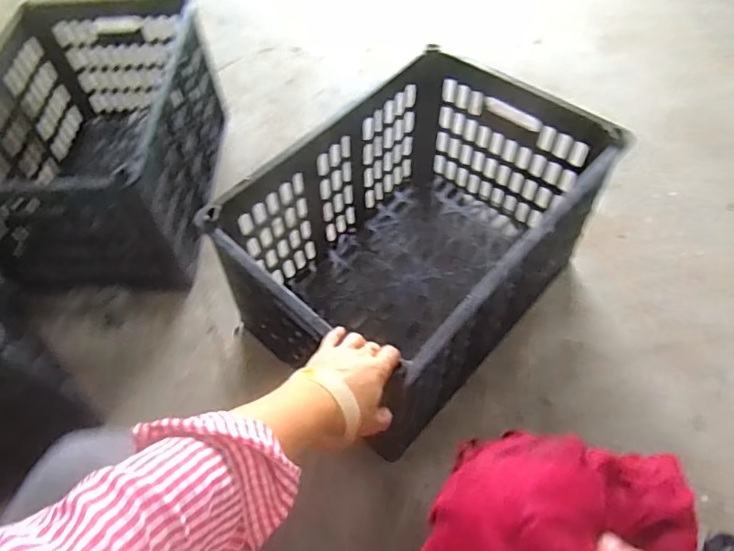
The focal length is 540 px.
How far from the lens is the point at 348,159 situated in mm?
857

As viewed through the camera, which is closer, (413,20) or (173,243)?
(173,243)

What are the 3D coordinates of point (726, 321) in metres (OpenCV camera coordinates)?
(0.564, 0.070, 0.911)

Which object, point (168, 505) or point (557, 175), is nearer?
point (168, 505)

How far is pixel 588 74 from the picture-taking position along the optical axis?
1246mm

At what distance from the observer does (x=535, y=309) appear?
0.921 metres

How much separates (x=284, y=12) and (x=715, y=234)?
112.1 cm

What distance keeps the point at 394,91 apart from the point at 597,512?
671mm

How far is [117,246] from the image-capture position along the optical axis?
853 millimetres

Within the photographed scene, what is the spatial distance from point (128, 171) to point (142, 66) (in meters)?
0.503

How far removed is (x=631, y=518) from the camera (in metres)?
0.331

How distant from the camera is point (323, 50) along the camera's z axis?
4.345 ft

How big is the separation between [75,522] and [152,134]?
659mm

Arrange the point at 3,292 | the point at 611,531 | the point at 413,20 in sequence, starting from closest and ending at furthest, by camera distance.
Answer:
the point at 611,531 < the point at 3,292 < the point at 413,20

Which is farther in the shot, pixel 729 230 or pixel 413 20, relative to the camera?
pixel 413 20

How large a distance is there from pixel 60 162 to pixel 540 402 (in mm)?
1031

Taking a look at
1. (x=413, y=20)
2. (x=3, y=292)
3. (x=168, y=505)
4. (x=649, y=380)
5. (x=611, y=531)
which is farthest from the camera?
(x=413, y=20)

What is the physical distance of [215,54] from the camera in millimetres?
1311

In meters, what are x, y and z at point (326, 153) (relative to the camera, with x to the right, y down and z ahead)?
(-0.063, -0.183, 0.798)

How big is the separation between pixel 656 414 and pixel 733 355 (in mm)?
177

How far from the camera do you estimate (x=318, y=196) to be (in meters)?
0.858

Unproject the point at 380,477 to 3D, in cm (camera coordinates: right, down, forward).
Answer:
(1.6, 28.0, 77.4)

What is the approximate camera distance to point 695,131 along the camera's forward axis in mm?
1125
